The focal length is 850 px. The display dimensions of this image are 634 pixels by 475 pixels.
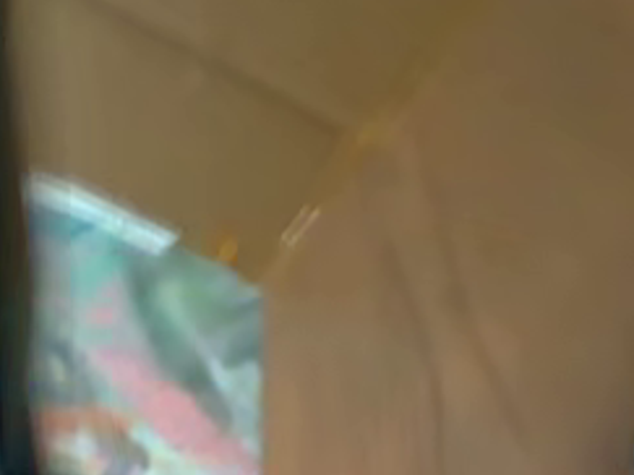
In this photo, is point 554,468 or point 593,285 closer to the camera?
point 554,468

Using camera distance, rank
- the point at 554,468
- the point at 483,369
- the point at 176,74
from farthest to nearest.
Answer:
1. the point at 176,74
2. the point at 483,369
3. the point at 554,468

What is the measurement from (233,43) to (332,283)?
239 millimetres

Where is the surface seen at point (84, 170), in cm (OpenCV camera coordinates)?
(-24.1, -6.9, 85.3)

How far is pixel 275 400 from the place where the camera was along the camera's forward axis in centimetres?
75.7

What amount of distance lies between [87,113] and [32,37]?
9.2 cm

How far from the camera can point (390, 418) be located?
0.58 m

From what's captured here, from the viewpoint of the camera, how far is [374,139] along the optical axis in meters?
0.82

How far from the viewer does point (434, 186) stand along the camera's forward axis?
2.212 feet

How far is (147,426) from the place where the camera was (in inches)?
42.11

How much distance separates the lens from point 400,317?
62.9 cm

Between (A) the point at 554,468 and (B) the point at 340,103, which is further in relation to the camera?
(B) the point at 340,103

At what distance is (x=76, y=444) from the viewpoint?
108.2 cm

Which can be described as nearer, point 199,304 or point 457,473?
point 457,473

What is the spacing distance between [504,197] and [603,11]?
0.447ft

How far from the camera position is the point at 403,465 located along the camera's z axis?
54.5 centimetres

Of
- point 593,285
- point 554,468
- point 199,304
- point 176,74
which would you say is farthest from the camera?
point 199,304

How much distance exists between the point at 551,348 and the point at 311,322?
31.7cm

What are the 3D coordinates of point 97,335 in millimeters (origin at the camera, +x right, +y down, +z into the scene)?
(-261, 116, 989)

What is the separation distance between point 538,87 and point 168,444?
69.7 cm

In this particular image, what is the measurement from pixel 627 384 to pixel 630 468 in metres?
0.04

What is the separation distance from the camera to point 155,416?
106.2cm

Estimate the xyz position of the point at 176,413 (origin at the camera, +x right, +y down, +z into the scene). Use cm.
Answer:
(-17.8, 21.9, 106.0)
